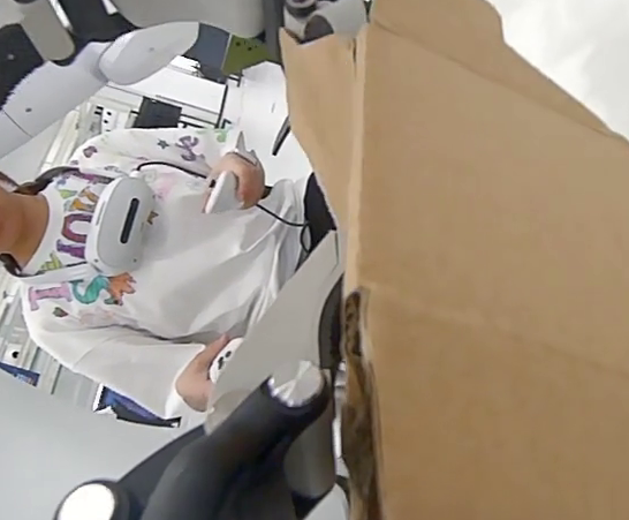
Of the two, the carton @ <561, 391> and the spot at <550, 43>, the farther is the spot at <550, 43>.
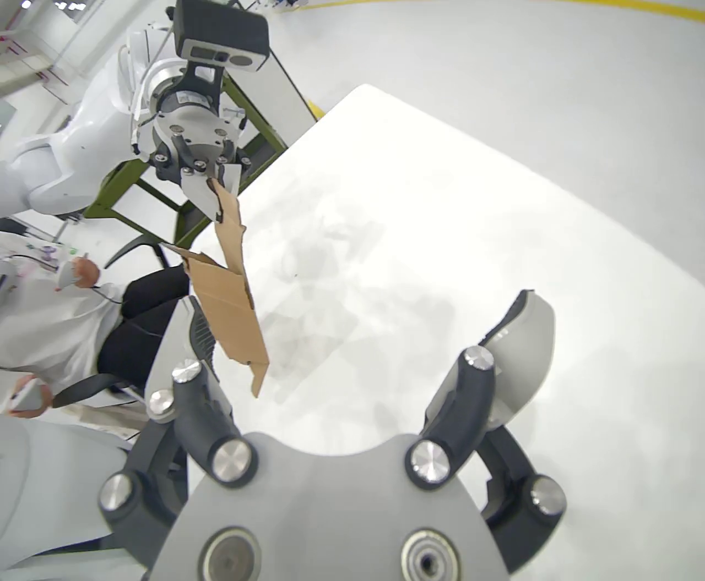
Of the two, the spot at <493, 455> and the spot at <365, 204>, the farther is the spot at <365, 204>.
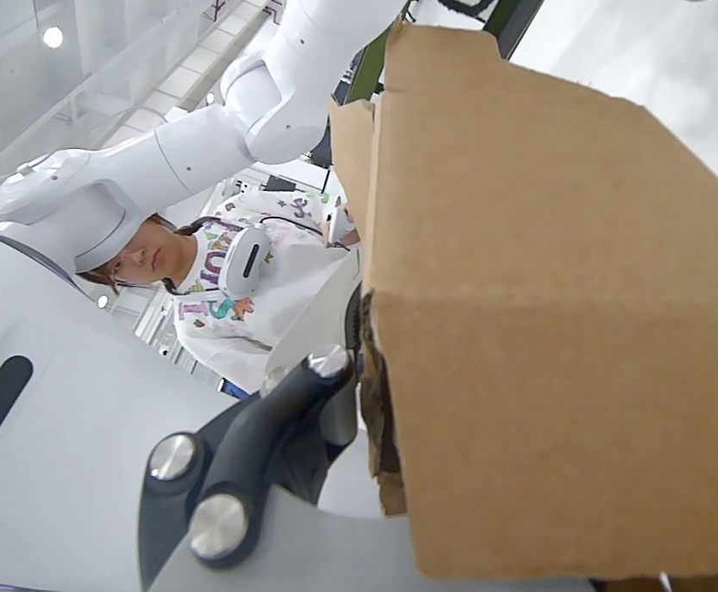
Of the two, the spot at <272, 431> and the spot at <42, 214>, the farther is the spot at <42, 214>.
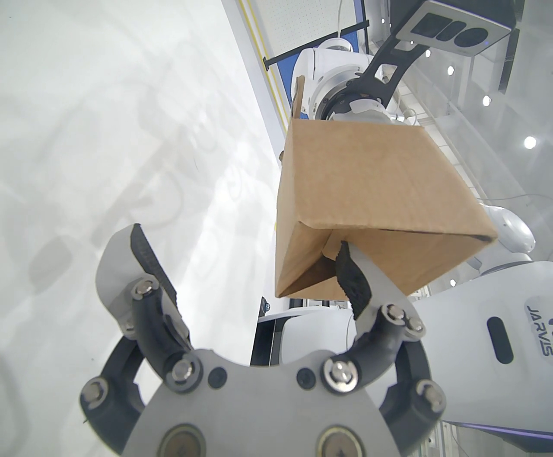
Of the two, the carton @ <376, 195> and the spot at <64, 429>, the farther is the spot at <64, 429>.
